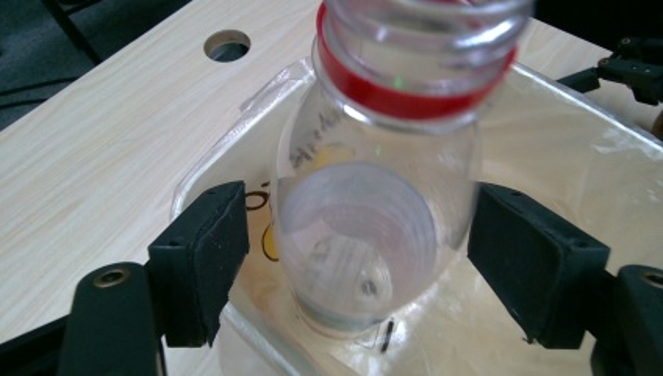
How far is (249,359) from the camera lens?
0.227 m

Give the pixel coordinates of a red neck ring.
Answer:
[407,94]

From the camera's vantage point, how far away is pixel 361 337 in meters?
0.229

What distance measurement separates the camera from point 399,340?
229 mm

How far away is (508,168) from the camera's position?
193 millimetres

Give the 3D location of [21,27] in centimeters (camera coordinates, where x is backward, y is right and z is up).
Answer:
(-125.5, -115.2, 59.6)

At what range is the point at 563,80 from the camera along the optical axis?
1.036 ft

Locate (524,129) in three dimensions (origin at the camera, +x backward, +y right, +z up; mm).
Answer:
(-169, 97, 30)

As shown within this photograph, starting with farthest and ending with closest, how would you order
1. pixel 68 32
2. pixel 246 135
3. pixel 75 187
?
1. pixel 68 32
2. pixel 75 187
3. pixel 246 135

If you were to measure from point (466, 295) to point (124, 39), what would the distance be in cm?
140.8

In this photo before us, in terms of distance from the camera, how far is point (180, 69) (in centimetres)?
34.4

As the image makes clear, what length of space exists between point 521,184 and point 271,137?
5.65 inches

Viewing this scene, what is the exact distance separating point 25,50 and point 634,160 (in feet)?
5.518

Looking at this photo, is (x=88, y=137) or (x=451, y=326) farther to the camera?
(x=88, y=137)

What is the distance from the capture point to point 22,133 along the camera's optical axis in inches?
12.00

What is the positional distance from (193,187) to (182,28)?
32.2cm

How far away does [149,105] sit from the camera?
0.322 meters

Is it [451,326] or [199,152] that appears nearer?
[451,326]
